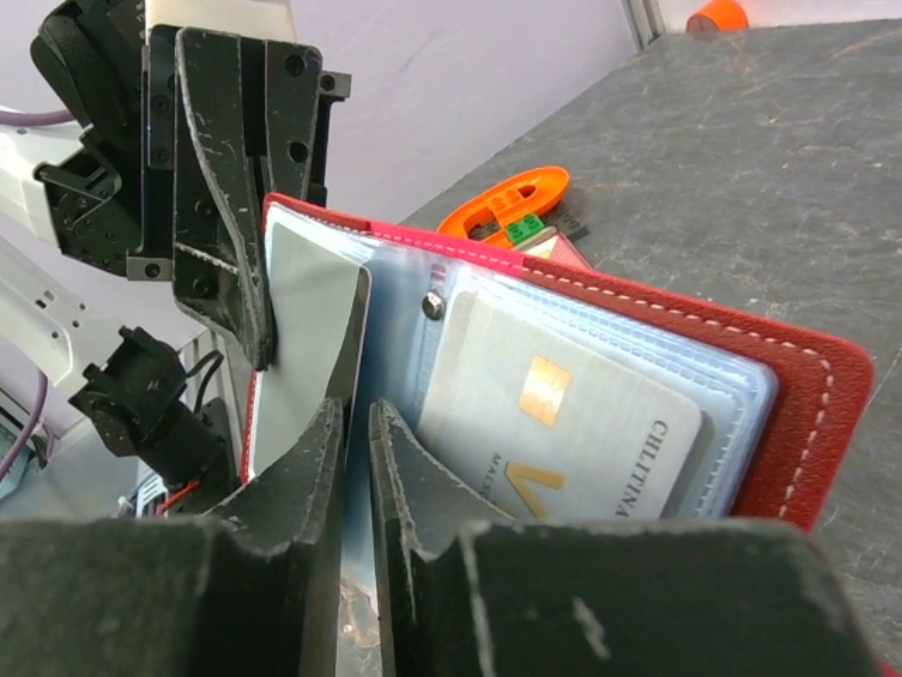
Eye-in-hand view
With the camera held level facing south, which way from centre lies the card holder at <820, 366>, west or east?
west
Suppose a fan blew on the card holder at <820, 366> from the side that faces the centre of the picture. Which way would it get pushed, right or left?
right
